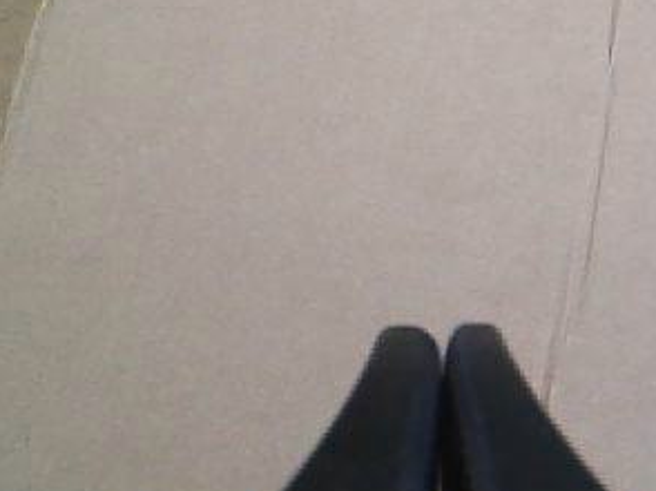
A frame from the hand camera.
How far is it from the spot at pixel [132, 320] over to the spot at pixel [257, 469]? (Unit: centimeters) The distance is about 5.9 cm.
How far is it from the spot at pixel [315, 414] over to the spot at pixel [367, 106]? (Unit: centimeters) The distance is about 9.8 cm.
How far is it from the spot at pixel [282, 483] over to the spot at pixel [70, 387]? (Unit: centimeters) The distance is about 7.0 cm.
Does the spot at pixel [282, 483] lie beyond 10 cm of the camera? yes
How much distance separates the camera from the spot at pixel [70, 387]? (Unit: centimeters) The spot at pixel [70, 387] sits about 35.0 cm away.
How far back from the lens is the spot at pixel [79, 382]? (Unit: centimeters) 35.0 cm, roughly.
